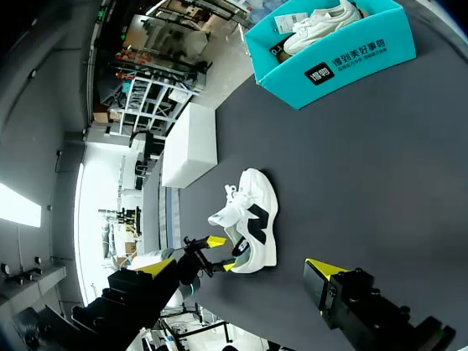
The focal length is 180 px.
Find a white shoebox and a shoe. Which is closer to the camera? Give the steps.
White shoebox: at (190, 152), depth ≈ 65.0 cm
Shoe: at (247, 218), depth ≈ 43.8 cm
Compare the depths: 43.8 < 65.0
Closer: shoe
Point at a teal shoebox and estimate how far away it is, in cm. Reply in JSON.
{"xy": [319, 75], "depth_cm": 29.5}
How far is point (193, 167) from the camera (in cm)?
72.5
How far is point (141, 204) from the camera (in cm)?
379.0
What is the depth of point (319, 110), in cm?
37.6
